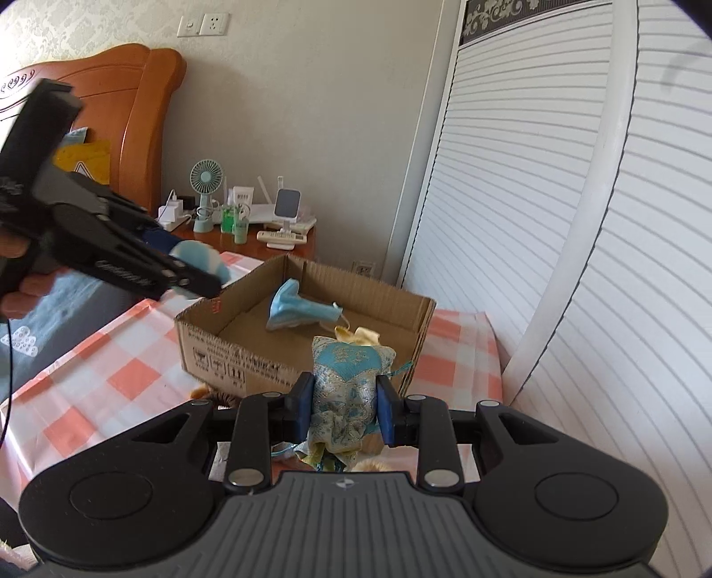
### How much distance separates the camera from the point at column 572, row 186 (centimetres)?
38 centimetres.

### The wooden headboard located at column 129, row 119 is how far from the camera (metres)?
0.70 metres.

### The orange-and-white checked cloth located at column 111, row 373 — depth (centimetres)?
33 centimetres.

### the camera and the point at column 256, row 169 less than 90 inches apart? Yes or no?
Yes.

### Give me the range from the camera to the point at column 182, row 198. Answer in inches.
36 inches.

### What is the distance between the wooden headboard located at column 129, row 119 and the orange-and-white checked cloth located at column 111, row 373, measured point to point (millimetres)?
805 millimetres.

